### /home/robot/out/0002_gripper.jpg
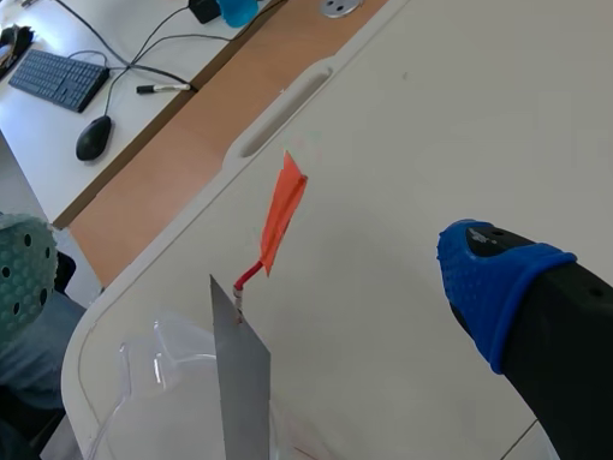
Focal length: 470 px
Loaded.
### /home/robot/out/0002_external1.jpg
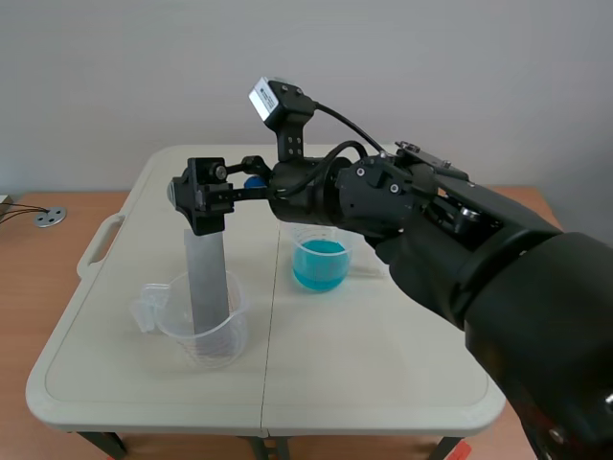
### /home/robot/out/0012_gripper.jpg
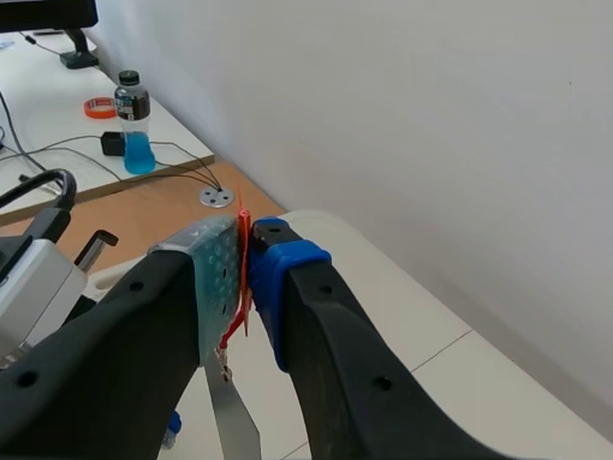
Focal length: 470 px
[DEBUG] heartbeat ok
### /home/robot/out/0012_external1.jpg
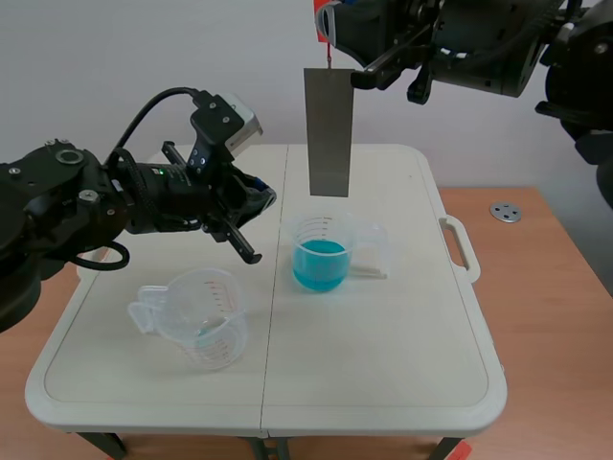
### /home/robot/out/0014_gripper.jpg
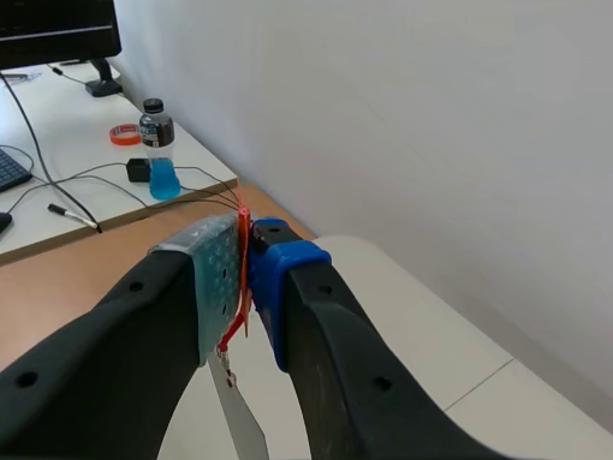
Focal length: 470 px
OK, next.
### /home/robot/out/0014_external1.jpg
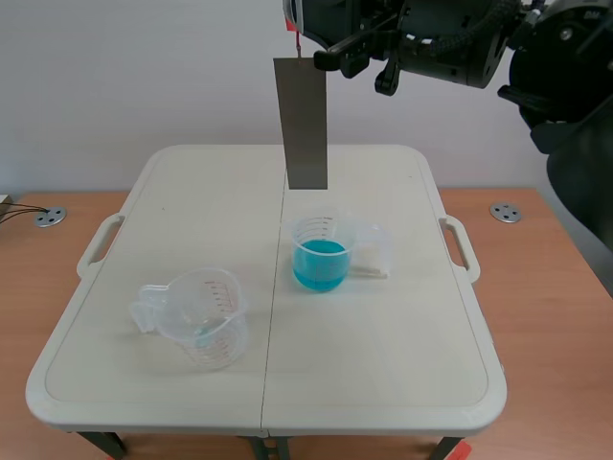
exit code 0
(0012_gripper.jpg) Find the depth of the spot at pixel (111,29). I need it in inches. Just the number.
57.9
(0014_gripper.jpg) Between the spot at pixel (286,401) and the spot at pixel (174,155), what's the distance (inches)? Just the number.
35.1
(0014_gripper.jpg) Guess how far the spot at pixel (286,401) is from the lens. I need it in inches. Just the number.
17.6
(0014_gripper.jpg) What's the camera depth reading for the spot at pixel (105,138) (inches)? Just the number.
49.1
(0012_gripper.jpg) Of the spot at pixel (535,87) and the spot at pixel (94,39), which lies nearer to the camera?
spot at pixel (535,87)
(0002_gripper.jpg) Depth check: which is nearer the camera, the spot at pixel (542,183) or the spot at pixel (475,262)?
spot at pixel (475,262)
